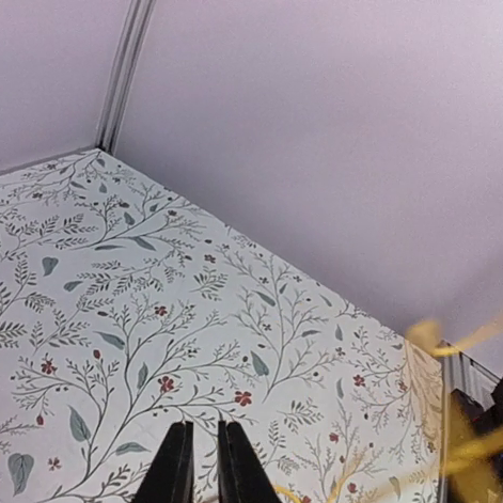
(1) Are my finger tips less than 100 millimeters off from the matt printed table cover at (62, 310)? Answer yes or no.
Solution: no
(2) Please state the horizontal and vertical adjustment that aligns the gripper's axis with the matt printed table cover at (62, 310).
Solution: 141 millimeters to the left, then 110 millimeters down
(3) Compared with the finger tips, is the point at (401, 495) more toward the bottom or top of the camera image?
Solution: bottom
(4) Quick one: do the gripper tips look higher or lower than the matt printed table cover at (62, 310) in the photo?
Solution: lower
